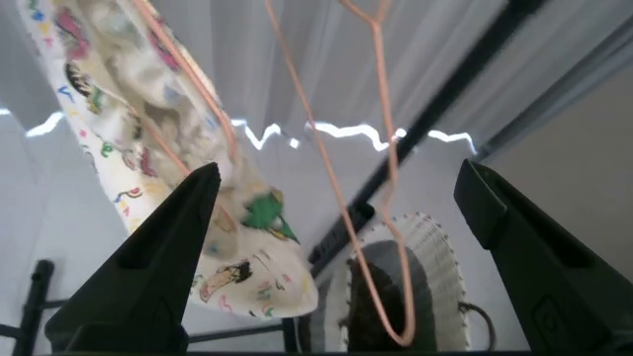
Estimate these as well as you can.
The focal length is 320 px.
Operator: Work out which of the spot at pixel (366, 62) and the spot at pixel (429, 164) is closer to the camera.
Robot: the spot at pixel (366, 62)
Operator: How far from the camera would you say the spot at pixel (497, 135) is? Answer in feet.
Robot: about 5.0 ft
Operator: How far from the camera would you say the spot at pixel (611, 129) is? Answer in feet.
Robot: about 3.4 ft
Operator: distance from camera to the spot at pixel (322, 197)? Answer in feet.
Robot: about 4.4 ft
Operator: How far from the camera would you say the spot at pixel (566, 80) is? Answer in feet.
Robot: about 4.2 ft
